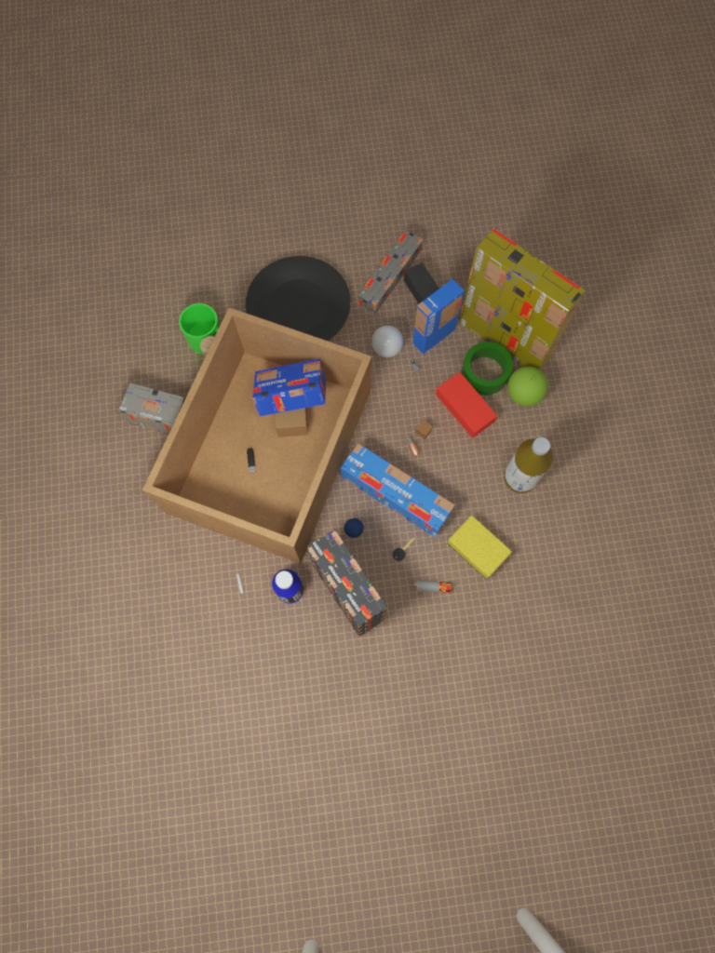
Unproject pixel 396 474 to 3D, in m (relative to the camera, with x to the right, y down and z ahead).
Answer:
(0.076, -0.005, 1.569)

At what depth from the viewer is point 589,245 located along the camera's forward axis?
5.876 feet

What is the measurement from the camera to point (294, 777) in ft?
4.825

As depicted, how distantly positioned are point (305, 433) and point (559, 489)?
0.537 meters

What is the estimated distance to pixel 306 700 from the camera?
4.955ft

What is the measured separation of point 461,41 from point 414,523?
123.4cm

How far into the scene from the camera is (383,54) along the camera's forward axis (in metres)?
1.950

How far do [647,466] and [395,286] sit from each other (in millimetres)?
666

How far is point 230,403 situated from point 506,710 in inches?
32.89

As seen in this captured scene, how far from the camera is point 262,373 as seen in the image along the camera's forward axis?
62.86 inches

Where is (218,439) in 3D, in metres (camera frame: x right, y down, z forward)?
(-0.292, -0.077, 1.660)

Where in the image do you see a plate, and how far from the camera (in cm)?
(301, 296), 175.5 cm

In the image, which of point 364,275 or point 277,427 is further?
point 364,275

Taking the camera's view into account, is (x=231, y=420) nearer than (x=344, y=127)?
Yes

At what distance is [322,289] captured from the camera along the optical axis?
1.759 metres

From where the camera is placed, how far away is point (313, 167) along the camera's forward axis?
1857 mm

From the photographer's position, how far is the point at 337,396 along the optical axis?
1.686 meters

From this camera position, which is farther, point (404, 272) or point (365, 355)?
point (404, 272)
